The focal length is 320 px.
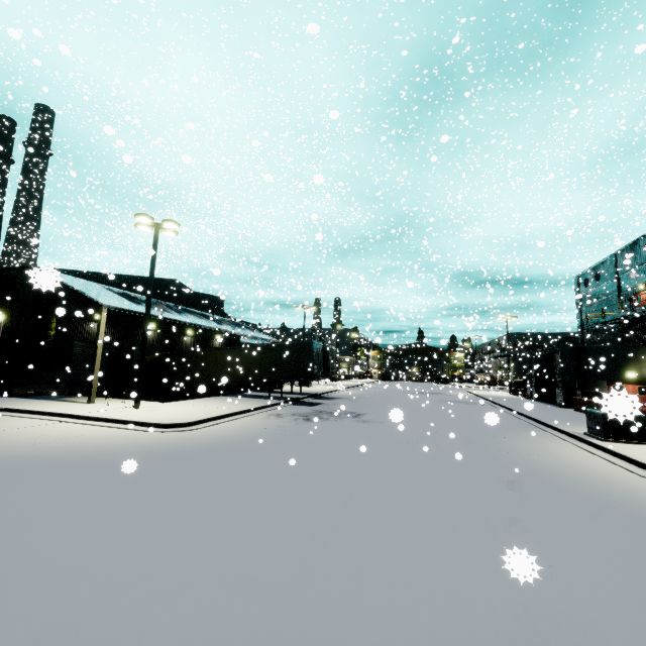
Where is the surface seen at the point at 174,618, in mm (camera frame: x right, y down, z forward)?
(-1565, 3103, 3395)

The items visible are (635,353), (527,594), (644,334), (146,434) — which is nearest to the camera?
(527,594)

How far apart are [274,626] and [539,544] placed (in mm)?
4397

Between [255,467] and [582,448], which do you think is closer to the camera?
[255,467]

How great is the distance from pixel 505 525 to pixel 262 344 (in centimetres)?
1981

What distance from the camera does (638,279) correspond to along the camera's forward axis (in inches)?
1155

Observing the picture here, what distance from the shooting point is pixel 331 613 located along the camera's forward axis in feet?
11.6

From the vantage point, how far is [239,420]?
15648 mm

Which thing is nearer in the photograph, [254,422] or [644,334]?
[254,422]

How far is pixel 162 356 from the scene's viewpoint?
26.3 m

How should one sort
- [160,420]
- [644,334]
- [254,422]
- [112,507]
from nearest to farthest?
[112,507] < [160,420] < [254,422] < [644,334]

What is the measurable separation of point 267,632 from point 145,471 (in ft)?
19.7

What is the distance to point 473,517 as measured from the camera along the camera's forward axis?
19.9 ft

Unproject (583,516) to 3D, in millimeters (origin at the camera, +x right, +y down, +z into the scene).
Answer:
(5102, 3780, 6316)

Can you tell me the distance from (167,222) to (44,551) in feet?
51.5

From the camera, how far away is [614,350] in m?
24.8

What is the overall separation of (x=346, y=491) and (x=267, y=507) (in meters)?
1.85

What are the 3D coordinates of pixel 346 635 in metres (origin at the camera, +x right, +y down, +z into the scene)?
(0.24, 3.16, 3.27)

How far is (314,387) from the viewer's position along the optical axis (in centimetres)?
3959

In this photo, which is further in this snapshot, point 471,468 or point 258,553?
point 471,468

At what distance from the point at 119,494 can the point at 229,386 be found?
35.2m

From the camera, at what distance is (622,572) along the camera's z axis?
451 cm

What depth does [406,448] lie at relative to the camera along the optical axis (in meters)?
11.2
